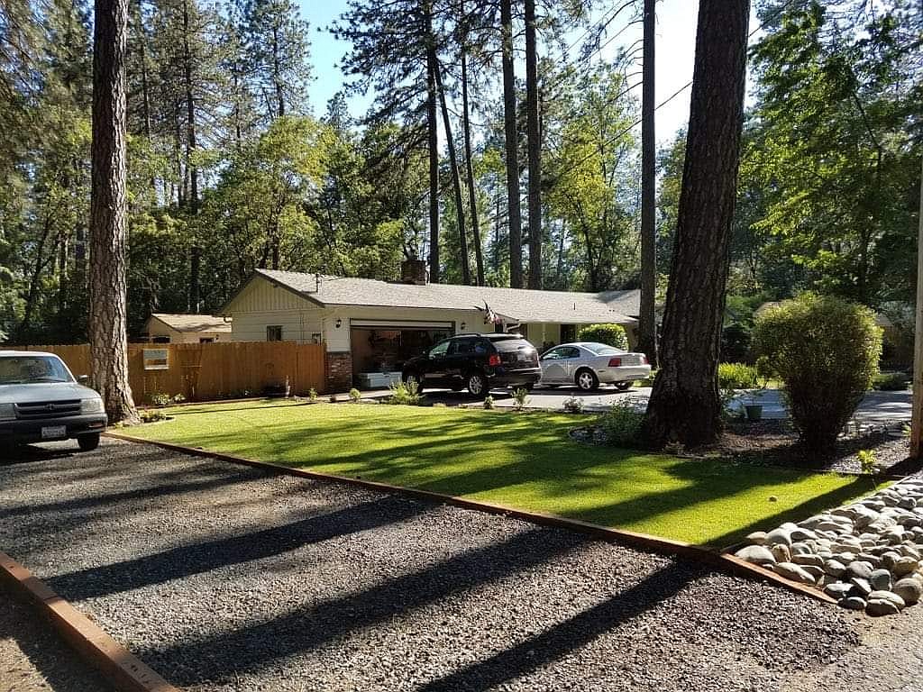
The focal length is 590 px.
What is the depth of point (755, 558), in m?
4.023
